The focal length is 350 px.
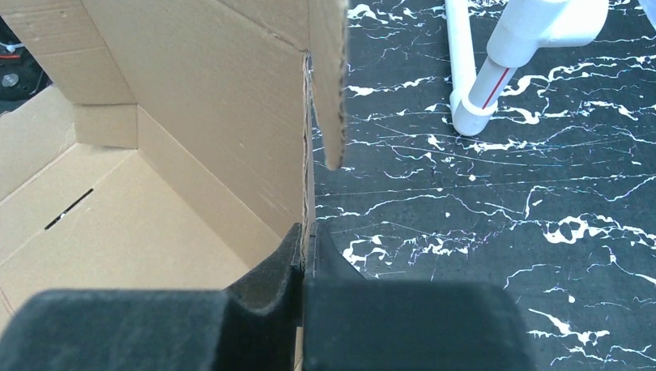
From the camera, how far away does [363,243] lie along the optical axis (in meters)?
0.335

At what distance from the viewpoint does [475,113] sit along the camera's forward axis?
12.90 inches

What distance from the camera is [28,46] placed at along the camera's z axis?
0.278m

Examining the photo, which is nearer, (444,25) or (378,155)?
(378,155)

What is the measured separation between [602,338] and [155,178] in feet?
1.471

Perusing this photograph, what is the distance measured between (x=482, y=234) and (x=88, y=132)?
413 mm

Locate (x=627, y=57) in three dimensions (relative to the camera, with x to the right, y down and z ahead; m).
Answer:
(0.346, -0.148, 0.404)

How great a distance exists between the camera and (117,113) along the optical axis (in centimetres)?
34.9

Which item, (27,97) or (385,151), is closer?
(385,151)

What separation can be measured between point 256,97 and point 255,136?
0.103 feet

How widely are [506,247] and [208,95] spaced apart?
288 mm

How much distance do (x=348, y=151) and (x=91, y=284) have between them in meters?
0.286

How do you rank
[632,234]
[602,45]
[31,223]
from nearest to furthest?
[632,234] → [31,223] → [602,45]

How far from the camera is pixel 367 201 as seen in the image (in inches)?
13.83

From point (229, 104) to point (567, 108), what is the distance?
370mm

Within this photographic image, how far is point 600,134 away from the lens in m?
0.367

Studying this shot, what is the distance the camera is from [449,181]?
0.355 meters

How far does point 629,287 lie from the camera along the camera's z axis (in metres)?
0.307

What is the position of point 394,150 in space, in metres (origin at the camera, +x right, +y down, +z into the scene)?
(0.071, -0.037, 0.372)

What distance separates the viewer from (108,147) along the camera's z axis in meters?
0.392

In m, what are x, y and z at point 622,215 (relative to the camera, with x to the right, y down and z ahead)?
(0.281, 0.028, 0.332)

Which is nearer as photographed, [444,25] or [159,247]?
[159,247]

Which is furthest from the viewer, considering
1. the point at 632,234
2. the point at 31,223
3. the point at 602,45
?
the point at 602,45
